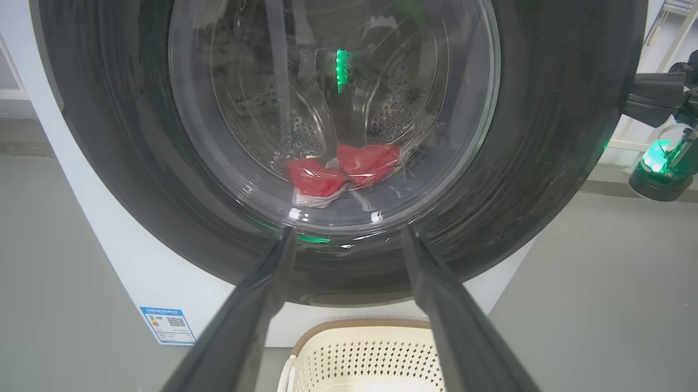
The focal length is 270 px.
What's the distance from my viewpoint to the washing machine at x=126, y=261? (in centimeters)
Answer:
About 34.8 cm.
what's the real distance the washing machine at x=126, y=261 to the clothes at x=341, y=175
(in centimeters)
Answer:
About 31.4 cm, straight-line.
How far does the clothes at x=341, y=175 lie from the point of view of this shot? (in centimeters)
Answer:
About 36.5 cm from the camera.
